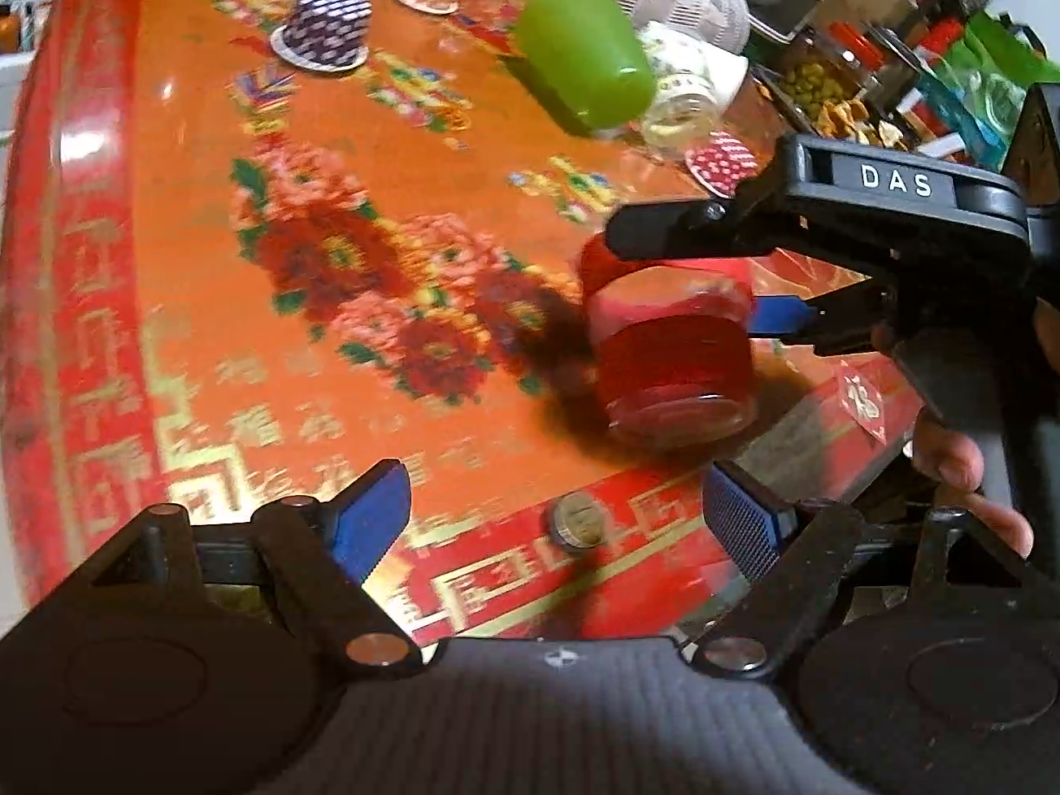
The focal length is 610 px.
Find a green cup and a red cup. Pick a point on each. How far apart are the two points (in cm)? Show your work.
Green cup: pixel (575, 36), depth ≈ 32.5 cm
Red cup: pixel (666, 325), depth ≈ 18.7 cm
Offset in the image plane ≈ 17.2 cm
Depth offset = 32.5 - 18.7 = 13.8 cm
Total distance = √(offset in the image plane² + depth offset²) = √(17.2² + 13.8²) = 22.1 cm
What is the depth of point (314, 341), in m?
0.185
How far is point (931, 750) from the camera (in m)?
0.038
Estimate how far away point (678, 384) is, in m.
0.182
